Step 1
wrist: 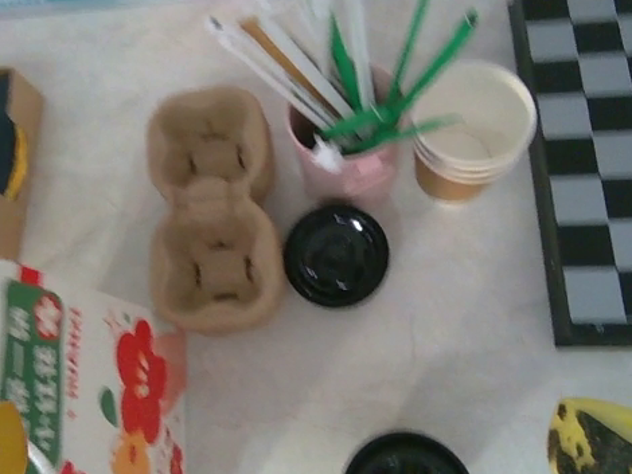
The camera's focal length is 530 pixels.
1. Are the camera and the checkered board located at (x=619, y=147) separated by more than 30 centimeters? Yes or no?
Yes.
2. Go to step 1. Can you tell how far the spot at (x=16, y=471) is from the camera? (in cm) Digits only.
9
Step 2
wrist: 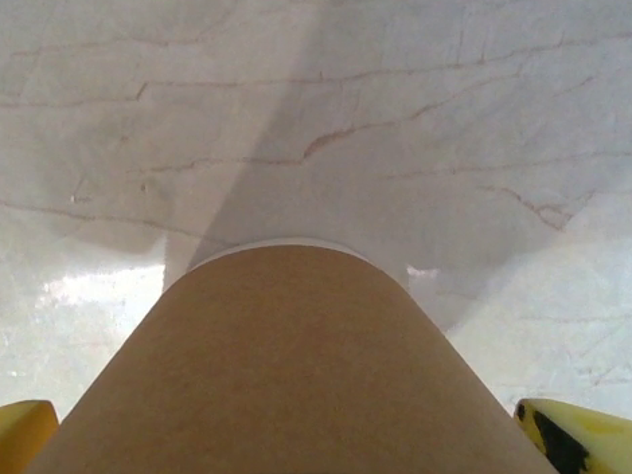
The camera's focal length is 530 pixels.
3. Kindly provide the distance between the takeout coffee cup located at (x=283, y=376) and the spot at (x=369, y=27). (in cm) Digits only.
7
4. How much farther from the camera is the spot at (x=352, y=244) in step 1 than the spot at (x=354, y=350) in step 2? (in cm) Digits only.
40
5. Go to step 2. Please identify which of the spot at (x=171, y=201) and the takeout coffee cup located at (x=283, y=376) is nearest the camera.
takeout coffee cup located at (x=283, y=376)
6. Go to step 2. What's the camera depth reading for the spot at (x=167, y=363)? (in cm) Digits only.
7
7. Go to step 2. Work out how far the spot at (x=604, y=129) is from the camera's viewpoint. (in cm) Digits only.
11
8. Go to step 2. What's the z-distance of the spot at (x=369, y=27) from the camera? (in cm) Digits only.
10
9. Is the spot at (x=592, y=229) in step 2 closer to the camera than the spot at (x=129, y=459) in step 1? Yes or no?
Yes.
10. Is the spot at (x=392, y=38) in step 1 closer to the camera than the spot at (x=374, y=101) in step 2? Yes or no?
No.
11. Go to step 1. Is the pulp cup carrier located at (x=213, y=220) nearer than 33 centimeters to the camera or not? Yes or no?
No.
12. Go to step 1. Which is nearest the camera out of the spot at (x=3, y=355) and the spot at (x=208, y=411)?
spot at (x=3, y=355)
